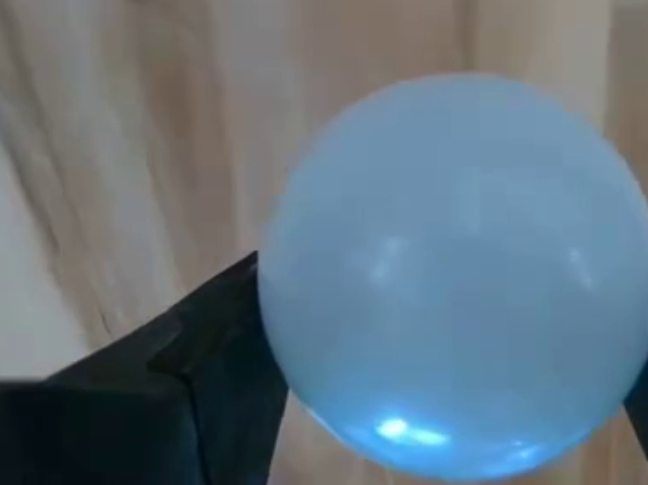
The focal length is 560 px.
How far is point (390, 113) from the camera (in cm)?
8.0
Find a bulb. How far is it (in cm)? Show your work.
Location: (459, 277)
Edge pixels: (295, 170), (628, 392)
Size in the image = √((628 − 295)² + (392 − 170)²) = 400 px
Actual size ≈ 5.6 cm
Distance from the camera = focal length × actual size / size in the image = 560 × 5.6 / 400 = 7.8 cm
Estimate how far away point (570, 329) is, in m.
0.07
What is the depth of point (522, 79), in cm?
16.1
